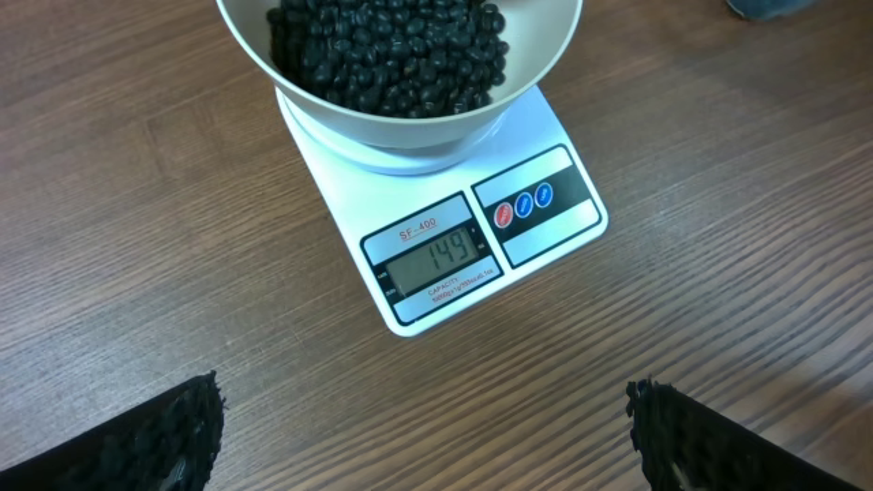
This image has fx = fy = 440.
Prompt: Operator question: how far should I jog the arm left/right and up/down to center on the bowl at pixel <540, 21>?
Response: Approximately 5.5 cm to the right and 7.7 cm up.

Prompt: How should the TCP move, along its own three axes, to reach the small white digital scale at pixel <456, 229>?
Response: Measured from the fingertips in the gripper frame, the small white digital scale at pixel <456, 229> lies 1.1 cm to the right, 3.2 cm down and 16.5 cm forward.

